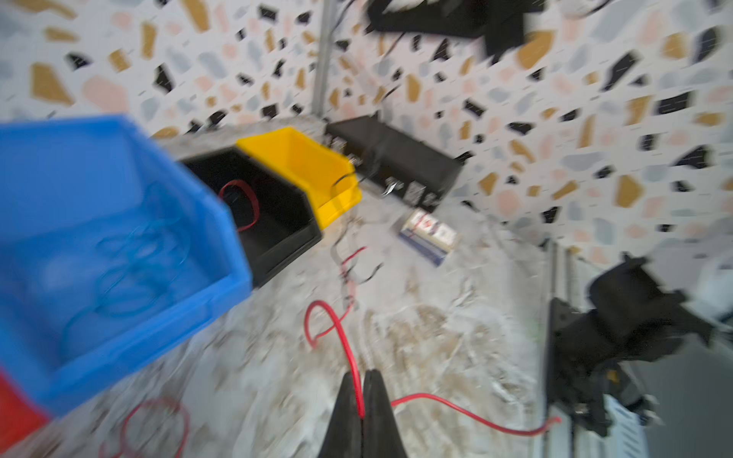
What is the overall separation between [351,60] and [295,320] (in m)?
0.694

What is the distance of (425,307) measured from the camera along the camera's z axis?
0.352 metres

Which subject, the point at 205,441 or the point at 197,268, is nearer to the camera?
the point at 205,441

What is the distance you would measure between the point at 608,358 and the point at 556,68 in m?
0.480

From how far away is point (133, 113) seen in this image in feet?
1.484

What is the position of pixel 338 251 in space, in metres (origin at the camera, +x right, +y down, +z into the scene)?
(-0.035, 0.019, 0.379)

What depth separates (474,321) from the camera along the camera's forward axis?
36.1cm

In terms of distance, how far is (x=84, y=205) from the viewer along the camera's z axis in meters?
0.295

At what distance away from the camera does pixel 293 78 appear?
676 mm

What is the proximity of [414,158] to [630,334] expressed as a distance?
1.327 feet

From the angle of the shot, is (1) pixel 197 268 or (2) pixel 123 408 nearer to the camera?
(2) pixel 123 408

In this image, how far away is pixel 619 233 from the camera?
536 mm

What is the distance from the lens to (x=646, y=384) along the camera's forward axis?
36.6 cm

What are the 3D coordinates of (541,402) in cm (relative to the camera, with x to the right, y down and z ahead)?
(21.3, 18.3, 30.4)

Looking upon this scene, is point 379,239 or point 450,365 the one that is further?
point 379,239

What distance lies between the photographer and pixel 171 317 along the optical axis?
0.203 metres

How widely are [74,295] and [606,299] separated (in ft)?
1.867
